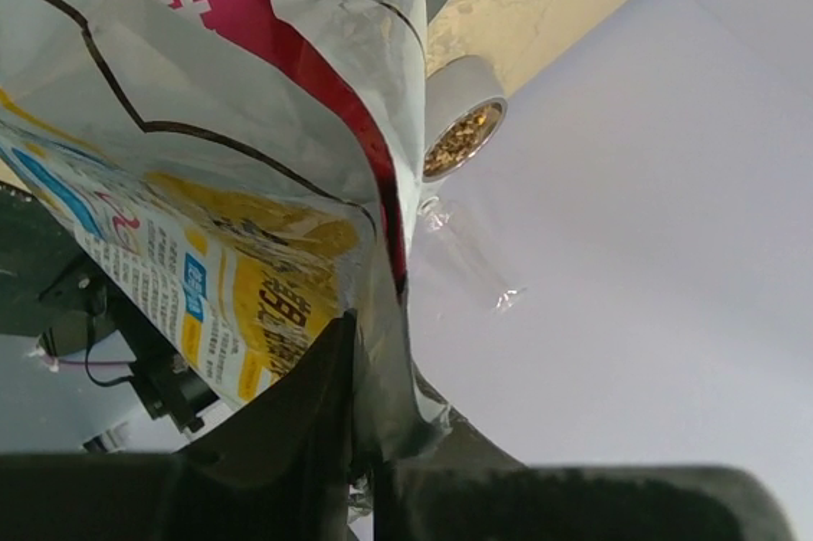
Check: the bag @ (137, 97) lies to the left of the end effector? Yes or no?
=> yes
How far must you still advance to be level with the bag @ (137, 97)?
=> 2.8 cm
